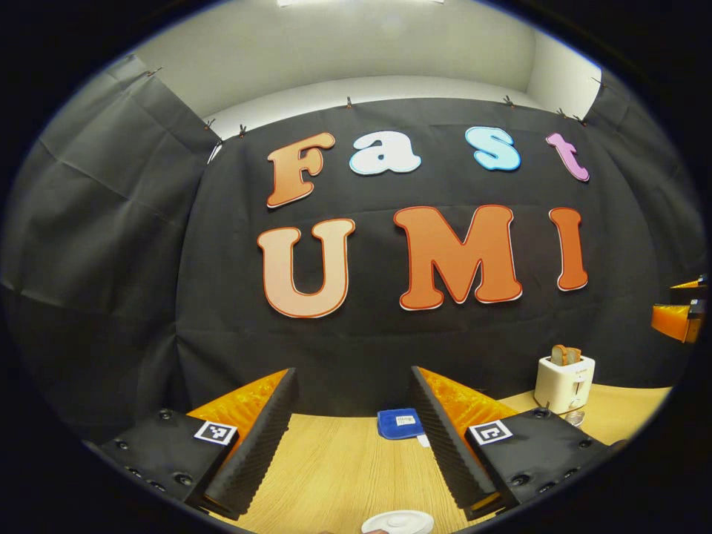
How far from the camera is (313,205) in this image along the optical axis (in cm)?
72.2

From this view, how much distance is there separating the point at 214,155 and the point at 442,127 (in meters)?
1.033

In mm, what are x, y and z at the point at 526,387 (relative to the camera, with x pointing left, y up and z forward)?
(-552, -435, 517)

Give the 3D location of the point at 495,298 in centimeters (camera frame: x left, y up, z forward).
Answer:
(-37.2, -9.4, 55.3)

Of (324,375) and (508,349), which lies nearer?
(508,349)

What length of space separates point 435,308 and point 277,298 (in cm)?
45.1

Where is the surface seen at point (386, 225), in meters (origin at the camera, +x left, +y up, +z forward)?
(-0.087, 0.133, 0.659)

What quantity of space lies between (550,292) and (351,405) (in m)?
0.702

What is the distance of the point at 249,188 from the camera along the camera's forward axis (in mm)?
793

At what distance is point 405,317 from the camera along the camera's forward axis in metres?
0.615

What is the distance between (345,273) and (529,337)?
574 millimetres

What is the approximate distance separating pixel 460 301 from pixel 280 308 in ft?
1.658

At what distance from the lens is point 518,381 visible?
51.9cm

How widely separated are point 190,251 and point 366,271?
0.619 meters

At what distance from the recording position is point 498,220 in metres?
0.582

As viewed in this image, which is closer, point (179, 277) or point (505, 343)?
point (505, 343)

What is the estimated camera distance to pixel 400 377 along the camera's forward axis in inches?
23.52

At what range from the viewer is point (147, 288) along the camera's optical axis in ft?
1.687

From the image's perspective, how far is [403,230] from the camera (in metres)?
0.651

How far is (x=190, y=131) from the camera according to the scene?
0.729m

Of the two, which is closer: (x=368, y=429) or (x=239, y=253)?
(x=368, y=429)
